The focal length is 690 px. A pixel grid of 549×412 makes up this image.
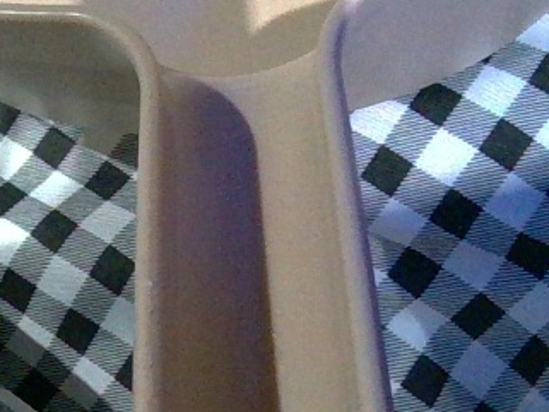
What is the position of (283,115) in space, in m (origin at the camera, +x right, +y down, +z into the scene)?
(0.001, -0.014, 0.112)

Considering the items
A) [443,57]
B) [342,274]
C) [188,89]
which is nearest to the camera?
[342,274]

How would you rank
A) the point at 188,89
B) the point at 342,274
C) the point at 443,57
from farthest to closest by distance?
the point at 443,57 → the point at 188,89 → the point at 342,274

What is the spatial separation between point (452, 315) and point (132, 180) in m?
0.088

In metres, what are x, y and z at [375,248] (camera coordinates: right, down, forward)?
(0.024, 0.011, 0.173)

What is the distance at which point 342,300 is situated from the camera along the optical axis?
86 mm

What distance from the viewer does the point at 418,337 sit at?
170 millimetres

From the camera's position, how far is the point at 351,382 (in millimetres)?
81

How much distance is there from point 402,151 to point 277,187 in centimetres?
8.1

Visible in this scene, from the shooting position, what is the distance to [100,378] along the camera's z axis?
0.165 m

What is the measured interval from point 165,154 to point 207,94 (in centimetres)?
2.1

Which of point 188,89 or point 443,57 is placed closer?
point 188,89

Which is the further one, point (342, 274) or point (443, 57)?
point (443, 57)

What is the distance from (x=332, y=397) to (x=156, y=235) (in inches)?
1.20

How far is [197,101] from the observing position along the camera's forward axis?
114 mm

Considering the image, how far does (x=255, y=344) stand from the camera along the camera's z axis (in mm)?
95

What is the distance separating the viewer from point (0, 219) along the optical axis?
179mm

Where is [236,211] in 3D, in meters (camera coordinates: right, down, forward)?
(-0.006, 0.001, 0.106)

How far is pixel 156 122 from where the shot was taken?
9.8cm

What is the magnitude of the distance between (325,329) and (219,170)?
1.28 inches

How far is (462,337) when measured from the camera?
0.172 m

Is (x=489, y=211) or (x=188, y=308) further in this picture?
(x=489, y=211)

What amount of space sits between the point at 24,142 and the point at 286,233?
0.117 metres
